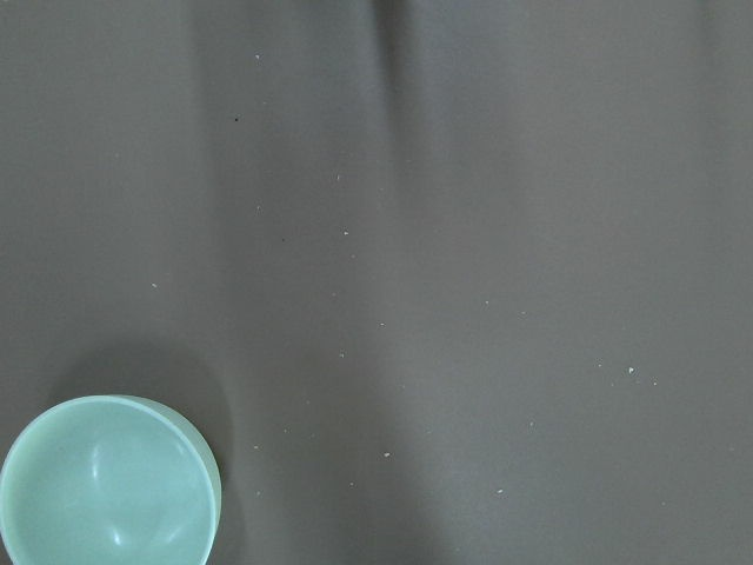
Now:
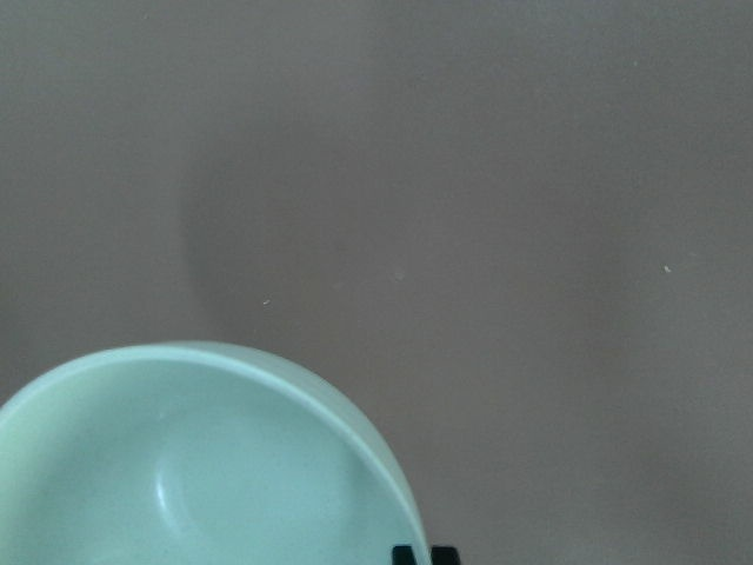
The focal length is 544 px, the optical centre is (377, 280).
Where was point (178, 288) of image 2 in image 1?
out of view
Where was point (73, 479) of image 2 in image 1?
out of view
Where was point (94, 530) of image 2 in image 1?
out of view
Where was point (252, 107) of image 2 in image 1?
out of view
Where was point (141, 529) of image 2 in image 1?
out of view
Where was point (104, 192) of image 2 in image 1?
out of view
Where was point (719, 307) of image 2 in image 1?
[185, 305]
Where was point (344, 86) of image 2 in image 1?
out of view
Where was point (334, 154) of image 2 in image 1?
out of view
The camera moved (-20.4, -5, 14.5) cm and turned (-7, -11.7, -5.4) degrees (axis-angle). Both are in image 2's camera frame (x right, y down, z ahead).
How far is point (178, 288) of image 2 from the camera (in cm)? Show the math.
Match in image 1: out of view, so can't triangulate
Estimated depth ≈ 32.0 cm
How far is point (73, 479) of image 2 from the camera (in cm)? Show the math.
Match in image 1: out of view, so can't triangulate
Estimated depth ≈ 19.2 cm
